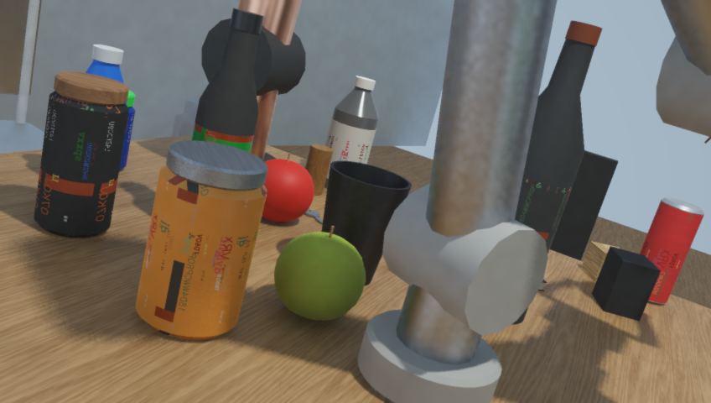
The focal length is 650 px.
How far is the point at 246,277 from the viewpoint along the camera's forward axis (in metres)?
0.501

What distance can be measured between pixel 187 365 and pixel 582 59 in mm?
442

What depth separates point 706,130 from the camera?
44.5 centimetres

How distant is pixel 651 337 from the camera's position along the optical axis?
73.6 cm

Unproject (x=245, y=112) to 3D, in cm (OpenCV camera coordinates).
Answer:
(-10.7, -8.6, 63.8)

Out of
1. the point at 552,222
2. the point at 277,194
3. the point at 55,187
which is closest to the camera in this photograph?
the point at 55,187

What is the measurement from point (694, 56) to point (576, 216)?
6.905 ft

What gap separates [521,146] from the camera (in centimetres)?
43.0

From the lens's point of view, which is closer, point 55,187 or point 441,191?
point 441,191

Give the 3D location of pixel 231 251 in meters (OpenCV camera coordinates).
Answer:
(-0.089, 0.036, 0.471)

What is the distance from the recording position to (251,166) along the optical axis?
18.65 inches

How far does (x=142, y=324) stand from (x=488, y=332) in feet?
0.838

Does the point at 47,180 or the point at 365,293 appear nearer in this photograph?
the point at 47,180

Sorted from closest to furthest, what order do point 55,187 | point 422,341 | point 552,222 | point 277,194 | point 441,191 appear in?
point 441,191 → point 422,341 → point 55,187 → point 552,222 → point 277,194

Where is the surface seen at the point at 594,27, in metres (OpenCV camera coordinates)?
(0.221, -0.161, 0.606)

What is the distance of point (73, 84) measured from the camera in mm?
556

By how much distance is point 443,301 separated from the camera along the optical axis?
18.14 inches

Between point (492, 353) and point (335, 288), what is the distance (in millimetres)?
135

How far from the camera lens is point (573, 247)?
2.454 meters

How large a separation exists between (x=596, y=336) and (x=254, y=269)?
37.0cm

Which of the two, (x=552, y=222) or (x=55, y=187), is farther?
(x=552, y=222)

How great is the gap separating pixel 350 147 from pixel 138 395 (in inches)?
23.44

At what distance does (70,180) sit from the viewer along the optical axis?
1.892ft
